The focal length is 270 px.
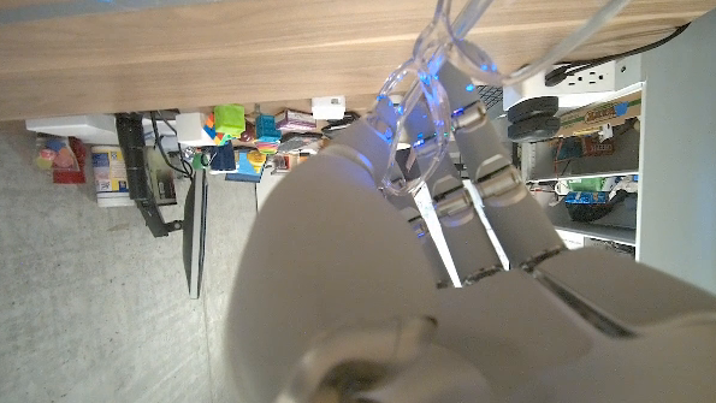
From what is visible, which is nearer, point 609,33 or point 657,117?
point 609,33

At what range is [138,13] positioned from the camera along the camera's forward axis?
0.944ft

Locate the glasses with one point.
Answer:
(427, 75)

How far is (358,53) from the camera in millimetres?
379

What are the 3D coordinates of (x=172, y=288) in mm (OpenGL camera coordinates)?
(-982, -426, -1420)

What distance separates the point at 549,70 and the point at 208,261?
1895mm

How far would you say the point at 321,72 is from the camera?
430 millimetres

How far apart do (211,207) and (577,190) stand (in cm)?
228.2

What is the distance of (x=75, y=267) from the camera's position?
98.8 cm

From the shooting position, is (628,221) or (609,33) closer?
(609,33)

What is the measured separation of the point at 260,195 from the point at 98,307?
142.4cm

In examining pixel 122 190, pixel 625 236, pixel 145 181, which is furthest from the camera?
pixel 625 236

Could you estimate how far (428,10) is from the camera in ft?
0.967

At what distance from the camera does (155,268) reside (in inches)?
52.38

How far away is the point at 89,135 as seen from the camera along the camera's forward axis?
74.6 centimetres

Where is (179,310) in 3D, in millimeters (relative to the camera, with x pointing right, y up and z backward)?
(-978, -557, -1462)

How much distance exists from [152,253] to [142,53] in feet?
4.138

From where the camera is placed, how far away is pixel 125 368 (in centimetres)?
113.3
